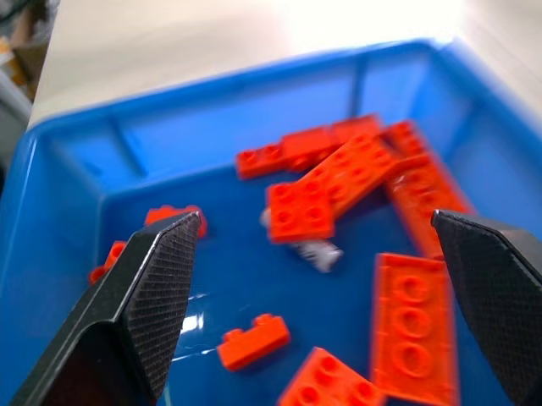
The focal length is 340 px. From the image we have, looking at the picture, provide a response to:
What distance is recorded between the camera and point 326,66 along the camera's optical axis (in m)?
0.18

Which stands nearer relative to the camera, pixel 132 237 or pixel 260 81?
pixel 132 237

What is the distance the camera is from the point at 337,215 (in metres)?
0.17

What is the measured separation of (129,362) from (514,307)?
0.07 m

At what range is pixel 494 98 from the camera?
0.14 m

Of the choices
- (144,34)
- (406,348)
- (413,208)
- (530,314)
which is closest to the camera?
(530,314)

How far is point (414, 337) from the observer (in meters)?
0.13

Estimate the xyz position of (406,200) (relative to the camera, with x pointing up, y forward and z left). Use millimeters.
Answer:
(1, 168, -71)

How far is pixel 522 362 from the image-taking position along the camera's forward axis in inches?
2.53

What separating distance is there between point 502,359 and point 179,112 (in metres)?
0.17

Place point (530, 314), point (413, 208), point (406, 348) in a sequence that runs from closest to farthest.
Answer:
point (530, 314) → point (406, 348) → point (413, 208)

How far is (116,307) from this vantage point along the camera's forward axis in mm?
57

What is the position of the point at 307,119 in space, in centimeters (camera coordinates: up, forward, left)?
(5.0, 20.3, -2.5)

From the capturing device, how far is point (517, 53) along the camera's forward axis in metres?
0.24

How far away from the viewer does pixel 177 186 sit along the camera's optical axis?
20.2cm

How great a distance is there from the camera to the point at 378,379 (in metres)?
0.13

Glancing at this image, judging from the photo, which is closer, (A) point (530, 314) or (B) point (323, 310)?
(A) point (530, 314)

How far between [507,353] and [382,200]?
119 mm

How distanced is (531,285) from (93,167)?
199mm

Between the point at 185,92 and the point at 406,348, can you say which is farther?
the point at 185,92

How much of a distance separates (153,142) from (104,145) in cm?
2.6

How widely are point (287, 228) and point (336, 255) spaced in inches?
1.06

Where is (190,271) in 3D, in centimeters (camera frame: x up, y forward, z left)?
(-1.9, 9.4, 2.1)
